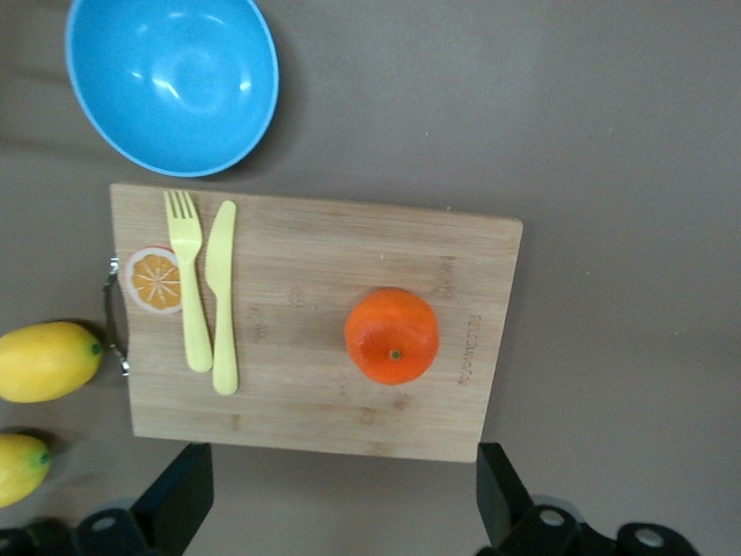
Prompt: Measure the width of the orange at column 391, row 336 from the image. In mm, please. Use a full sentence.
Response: The real width of the orange at column 391, row 336 is roughly 73 mm.

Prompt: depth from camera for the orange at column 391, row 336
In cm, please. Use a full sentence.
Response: The orange at column 391, row 336 is at a depth of 33.2 cm.

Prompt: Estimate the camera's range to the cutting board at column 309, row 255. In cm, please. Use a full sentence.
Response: The depth of the cutting board at column 309, row 255 is 37.1 cm.

